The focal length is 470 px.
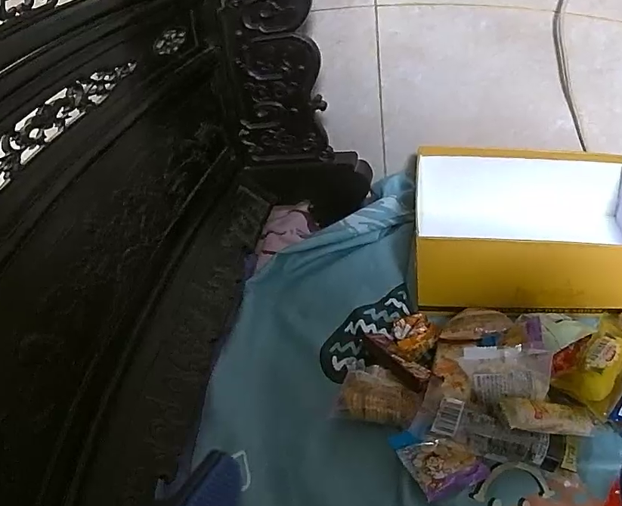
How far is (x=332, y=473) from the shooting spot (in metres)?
0.42

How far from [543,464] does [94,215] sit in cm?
47.1

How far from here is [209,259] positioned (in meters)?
0.57

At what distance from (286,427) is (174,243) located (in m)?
0.24

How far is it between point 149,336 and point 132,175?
16.2cm

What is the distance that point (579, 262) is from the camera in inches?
17.80

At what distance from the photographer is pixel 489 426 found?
1.238ft

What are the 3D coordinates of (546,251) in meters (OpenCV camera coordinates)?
(0.250, -0.007, 0.453)

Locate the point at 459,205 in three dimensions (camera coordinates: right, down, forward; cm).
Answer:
(22.7, -7.7, 69.7)

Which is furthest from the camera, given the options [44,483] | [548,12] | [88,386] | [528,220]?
[528,220]

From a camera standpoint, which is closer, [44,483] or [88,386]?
[44,483]

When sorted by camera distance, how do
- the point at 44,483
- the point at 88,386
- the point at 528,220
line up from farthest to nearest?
the point at 528,220
the point at 88,386
the point at 44,483

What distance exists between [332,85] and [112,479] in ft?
1.93

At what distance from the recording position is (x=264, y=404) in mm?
495

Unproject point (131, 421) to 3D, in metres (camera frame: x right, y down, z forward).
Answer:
(-0.175, 0.147, 0.395)

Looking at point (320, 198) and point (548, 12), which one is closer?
point (548, 12)

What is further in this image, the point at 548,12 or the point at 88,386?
the point at 548,12

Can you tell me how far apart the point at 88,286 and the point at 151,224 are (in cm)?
12.4

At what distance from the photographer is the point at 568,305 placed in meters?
0.50

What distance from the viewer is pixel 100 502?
32.6 centimetres

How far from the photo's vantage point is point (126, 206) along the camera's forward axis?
44.0cm

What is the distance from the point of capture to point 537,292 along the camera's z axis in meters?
0.49

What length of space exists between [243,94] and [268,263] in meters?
0.24
